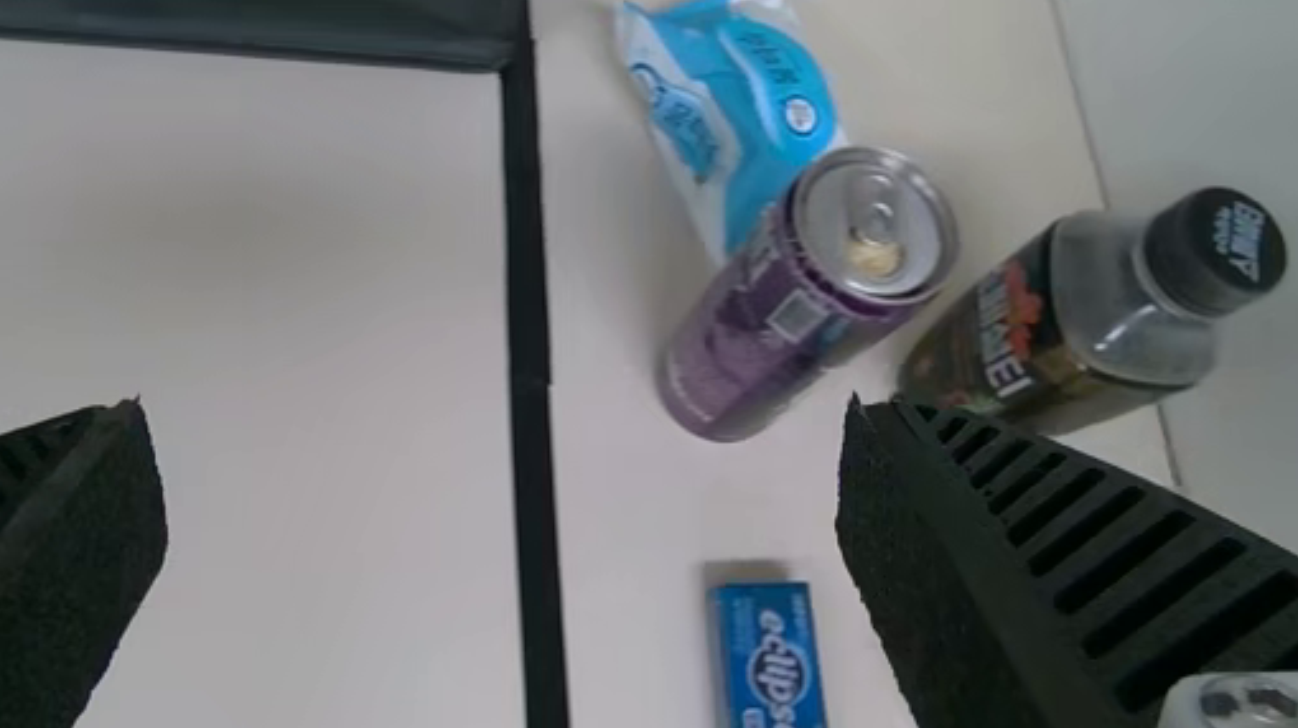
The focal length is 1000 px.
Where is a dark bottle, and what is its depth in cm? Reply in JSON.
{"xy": [1065, 327], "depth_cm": 34.8}
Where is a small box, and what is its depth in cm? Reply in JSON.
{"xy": [772, 688], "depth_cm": 38.2}
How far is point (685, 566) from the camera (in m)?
0.41
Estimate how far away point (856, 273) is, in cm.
30.1
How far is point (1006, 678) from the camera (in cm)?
7.4
